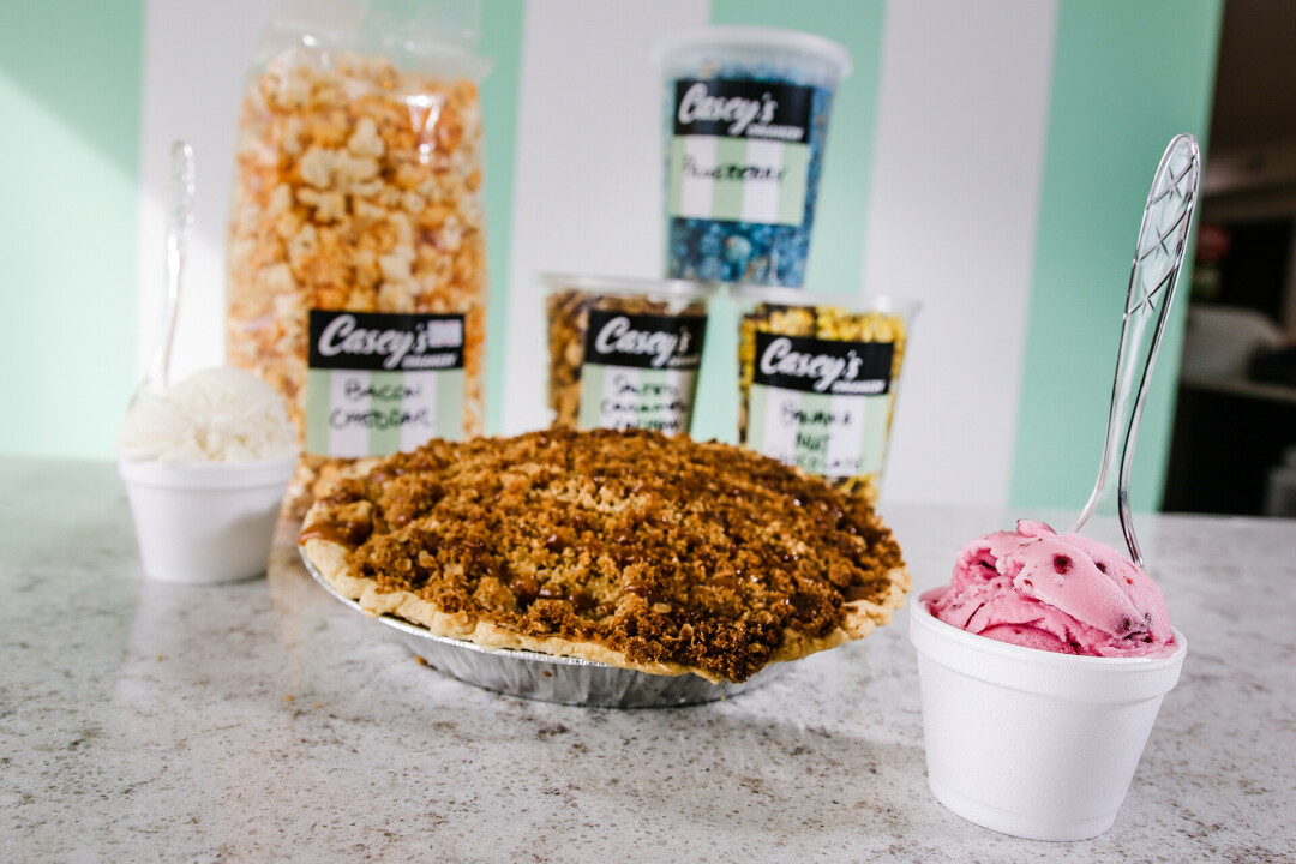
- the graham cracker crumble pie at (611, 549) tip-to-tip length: 0.24 m
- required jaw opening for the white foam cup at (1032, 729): 0.07 m
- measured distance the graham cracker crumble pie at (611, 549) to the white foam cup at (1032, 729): 0.17 m
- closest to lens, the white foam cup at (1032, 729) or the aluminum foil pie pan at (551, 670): The white foam cup
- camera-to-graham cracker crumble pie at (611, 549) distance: 0.55 m
